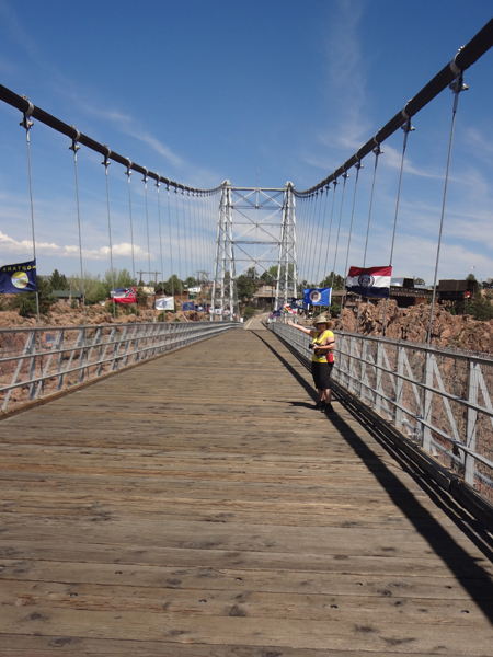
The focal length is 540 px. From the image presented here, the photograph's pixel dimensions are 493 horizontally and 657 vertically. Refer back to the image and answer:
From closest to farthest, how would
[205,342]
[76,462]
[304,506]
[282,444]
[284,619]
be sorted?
[284,619]
[304,506]
[76,462]
[282,444]
[205,342]

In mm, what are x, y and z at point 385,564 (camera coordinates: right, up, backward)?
(713, -1214, -2779)

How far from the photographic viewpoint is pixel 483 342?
157 ft

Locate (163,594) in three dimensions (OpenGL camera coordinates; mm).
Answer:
(-373, -1197, -2436)

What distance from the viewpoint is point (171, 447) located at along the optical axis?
5.16 metres

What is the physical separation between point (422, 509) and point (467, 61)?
27.3 feet

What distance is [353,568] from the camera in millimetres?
2729

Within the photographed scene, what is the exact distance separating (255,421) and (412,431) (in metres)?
1.81

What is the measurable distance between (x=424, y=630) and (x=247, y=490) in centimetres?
187

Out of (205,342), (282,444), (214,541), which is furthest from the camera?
(205,342)

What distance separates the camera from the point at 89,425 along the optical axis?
19.8ft

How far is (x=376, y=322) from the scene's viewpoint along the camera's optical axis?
66.8 meters

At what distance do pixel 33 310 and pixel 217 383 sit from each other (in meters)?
58.9

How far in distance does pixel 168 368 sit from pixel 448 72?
846 centimetres

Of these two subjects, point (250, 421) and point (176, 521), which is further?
point (250, 421)

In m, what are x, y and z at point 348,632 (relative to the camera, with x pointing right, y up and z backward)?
(0.41, -1.23, -2.19)

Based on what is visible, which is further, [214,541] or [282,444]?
[282,444]

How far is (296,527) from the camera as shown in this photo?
3.26 meters

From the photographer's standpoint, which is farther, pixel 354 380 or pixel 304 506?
pixel 354 380

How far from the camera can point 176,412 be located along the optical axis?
22.9ft

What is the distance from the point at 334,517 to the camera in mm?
3441

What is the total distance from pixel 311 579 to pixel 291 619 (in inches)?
14.0

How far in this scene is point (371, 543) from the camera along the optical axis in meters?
3.04
